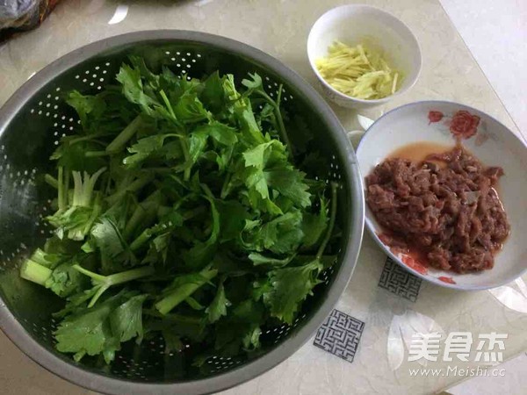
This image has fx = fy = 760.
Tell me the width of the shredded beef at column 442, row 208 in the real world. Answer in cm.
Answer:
13.2
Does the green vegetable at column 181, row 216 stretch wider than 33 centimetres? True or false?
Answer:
false
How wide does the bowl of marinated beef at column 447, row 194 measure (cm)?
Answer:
18.4
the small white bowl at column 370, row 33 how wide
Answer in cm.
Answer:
11.0
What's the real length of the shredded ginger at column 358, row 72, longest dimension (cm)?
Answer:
8.2
